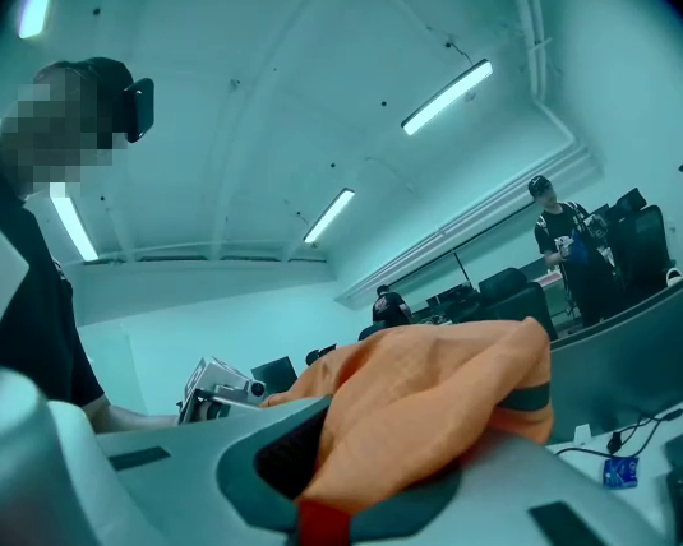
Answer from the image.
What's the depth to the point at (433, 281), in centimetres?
approximately 347.1 cm
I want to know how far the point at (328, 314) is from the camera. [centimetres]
approximately 396.8 cm
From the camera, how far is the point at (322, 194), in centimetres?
approximately 312.5 cm
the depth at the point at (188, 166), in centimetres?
approximately 183.5 cm
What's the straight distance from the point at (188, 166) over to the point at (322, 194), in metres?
approximately 1.964 m
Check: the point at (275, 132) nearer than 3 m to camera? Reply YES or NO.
YES
